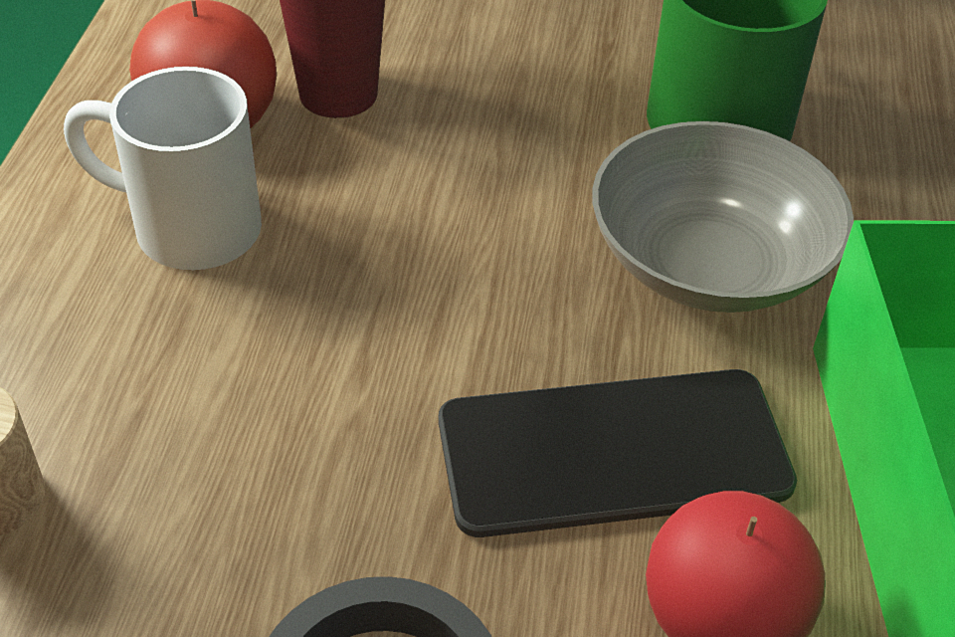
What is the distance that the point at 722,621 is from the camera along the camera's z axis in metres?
0.503

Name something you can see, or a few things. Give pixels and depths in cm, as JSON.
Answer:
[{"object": "phone", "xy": [609, 451], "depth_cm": 60.9}]

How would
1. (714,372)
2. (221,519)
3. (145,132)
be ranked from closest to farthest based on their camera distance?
(221,519) → (714,372) → (145,132)

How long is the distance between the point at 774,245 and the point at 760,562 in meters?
0.251

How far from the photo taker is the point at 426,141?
0.770 metres

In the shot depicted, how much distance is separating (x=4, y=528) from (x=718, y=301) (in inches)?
13.57

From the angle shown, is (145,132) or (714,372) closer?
(714,372)

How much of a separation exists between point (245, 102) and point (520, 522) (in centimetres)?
25.4

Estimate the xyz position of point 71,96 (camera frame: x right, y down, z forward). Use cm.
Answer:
(-24.4, -13.4, 79.0)

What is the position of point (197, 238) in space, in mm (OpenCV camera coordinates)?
(-144, -41, 677)

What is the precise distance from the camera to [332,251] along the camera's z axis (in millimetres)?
706

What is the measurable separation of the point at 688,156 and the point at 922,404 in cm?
18.7

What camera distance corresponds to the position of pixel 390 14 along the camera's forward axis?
857mm

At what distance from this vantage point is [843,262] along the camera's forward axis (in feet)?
2.031

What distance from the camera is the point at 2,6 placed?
226.3 centimetres

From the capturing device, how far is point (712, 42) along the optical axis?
706 mm

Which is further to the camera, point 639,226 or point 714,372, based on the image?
point 639,226

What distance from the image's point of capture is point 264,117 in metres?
0.781
